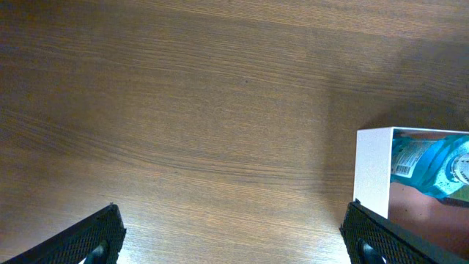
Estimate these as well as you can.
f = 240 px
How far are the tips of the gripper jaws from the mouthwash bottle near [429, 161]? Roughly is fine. 29cm.
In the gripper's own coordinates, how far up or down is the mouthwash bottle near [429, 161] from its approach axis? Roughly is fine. Down: 8cm.
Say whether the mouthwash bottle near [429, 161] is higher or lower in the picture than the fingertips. Higher.
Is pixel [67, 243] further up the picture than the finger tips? No.
